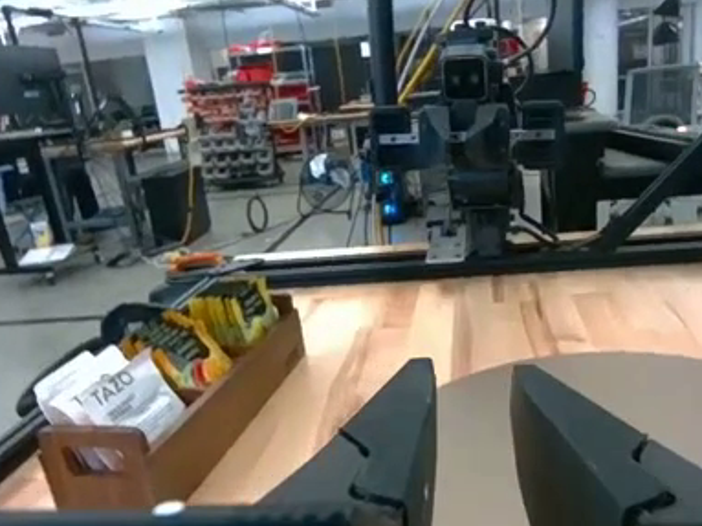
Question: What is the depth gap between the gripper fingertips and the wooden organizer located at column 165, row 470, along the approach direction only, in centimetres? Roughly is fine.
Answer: Roughly 22 cm ahead of the tips.

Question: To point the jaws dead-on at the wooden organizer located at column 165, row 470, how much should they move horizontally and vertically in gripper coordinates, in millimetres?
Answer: It's 178 mm left and 188 mm down in the gripper's frame.

